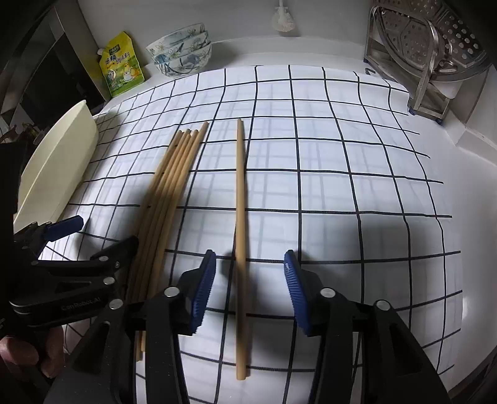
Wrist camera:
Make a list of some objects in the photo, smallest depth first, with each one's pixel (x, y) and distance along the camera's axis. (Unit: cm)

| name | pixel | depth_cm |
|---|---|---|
| wooden stick | [240, 254] | 13.2 |
| wooden stick | [135, 280] | 13.2 |
| wooden stick | [144, 262] | 13.7 |
| checkered cloth | [336, 177] | 14.9 |
| wooden stick | [152, 187] | 17.1 |
| floral ceramic bowl | [192, 62] | 24.9 |

